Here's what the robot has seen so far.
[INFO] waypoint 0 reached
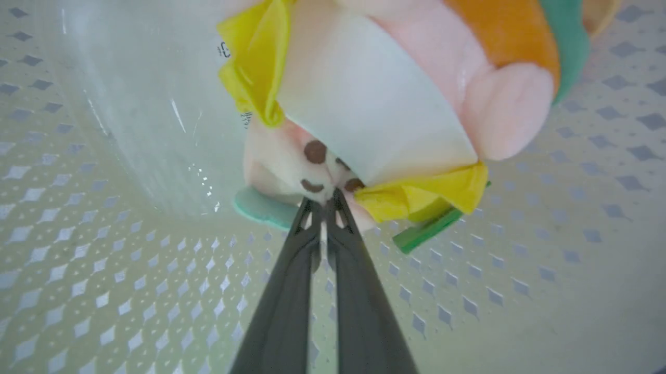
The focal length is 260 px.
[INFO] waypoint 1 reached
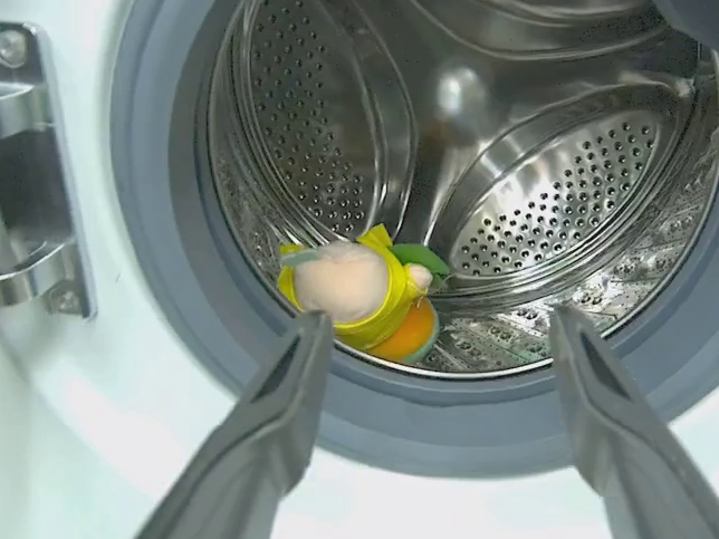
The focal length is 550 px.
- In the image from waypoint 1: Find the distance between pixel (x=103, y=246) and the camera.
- 11.8 inches.
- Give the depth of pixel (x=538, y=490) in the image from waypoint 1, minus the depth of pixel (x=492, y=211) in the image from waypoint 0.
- 7.3 inches.
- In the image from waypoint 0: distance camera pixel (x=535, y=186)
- 5.2 inches.
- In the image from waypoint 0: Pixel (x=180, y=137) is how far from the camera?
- 6.6 inches.
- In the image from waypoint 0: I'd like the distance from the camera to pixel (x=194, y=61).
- 5.8 inches.
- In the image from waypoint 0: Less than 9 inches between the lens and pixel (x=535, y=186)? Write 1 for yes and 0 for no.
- 1
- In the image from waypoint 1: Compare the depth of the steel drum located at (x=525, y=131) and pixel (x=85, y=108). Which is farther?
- The steel drum located at (x=525, y=131).
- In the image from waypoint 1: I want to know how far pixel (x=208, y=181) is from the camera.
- 13.5 inches.
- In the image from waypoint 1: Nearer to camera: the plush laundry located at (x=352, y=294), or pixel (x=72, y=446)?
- Pixel (x=72, y=446).
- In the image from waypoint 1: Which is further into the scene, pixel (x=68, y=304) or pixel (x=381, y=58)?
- Pixel (x=381, y=58).
